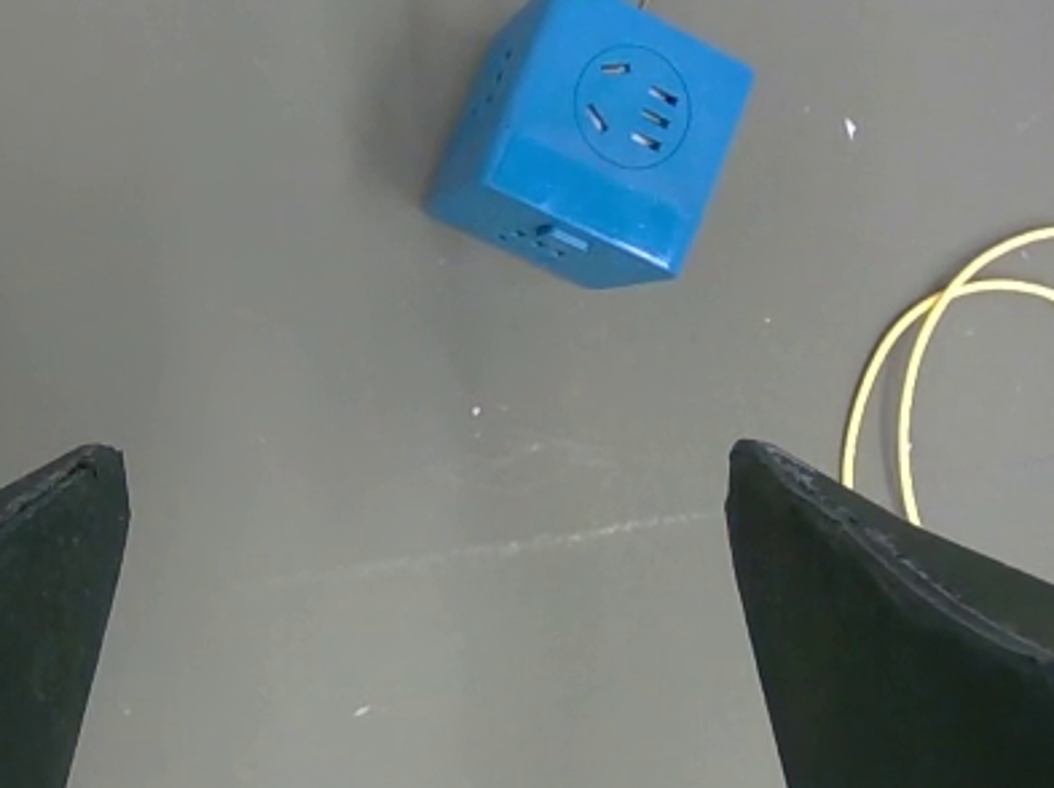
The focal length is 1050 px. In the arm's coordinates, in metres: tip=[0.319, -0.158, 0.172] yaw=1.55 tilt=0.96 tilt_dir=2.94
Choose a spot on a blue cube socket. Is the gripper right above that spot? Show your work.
Blue cube socket: pixel (583, 159)
Spot straight below the gripper: (296, 436)
Gap right in the image ≈ 0.063 m
Gap up in the image ≈ 0.069 m
Image right, in the arm's axes = (cos(yaw), sin(yaw)) = (cos(1.55), sin(1.55)) = (0.021, 1.000)
Image up, in the arm's axes = (-sin(yaw), cos(yaw)) = (-1.000, 0.021)
Move = gap right × image right + gap up × image up = 0.063 × (0.021, 1.000) + 0.069 × (-1.000, 0.021) = (-0.068, 0.064) m
Target = tip + move = (0.319, -0.158) + (-0.068, 0.064) = (0.251, -0.094) m
Length of the move = √((-0.068)² + 0.064²) = 0.093 m
Lined up (within 0.02 m)? 0.093 ≥ 0.02, so no
